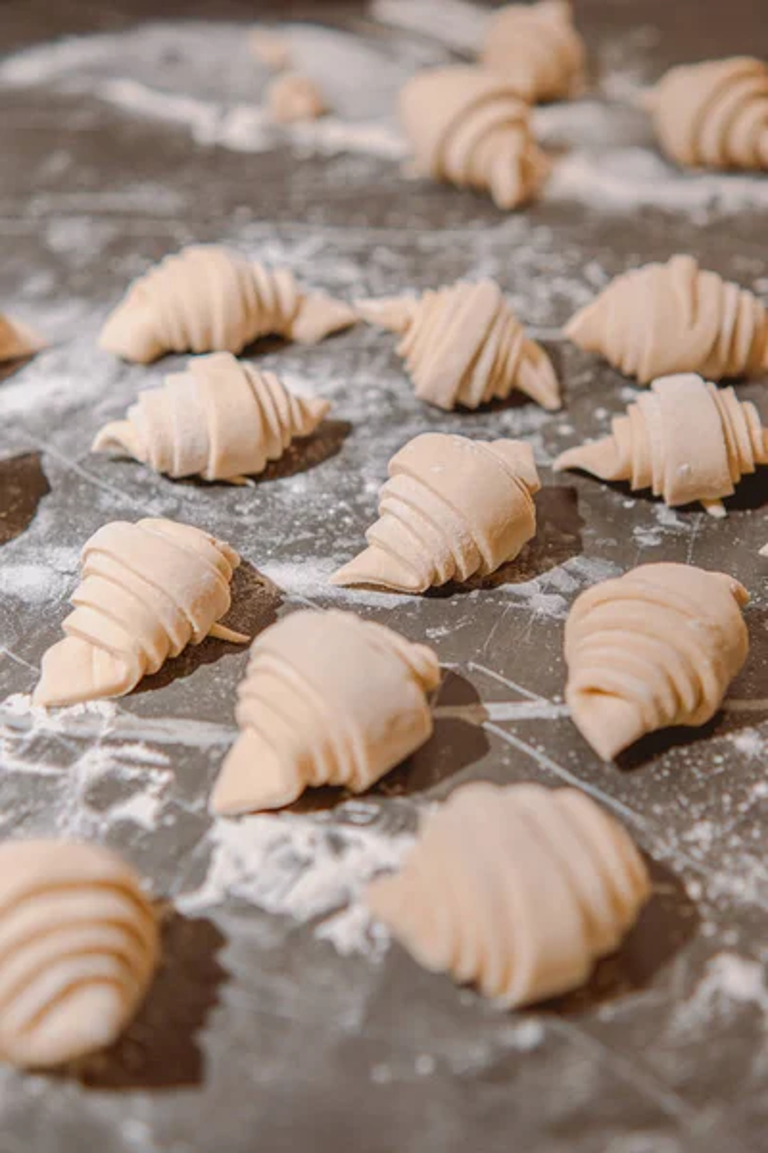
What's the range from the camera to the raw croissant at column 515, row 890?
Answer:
56.6 centimeters
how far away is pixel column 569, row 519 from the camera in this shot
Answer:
78.7 centimeters
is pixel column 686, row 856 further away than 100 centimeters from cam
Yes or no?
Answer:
no
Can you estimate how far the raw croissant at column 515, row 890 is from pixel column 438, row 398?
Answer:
33.8 centimeters
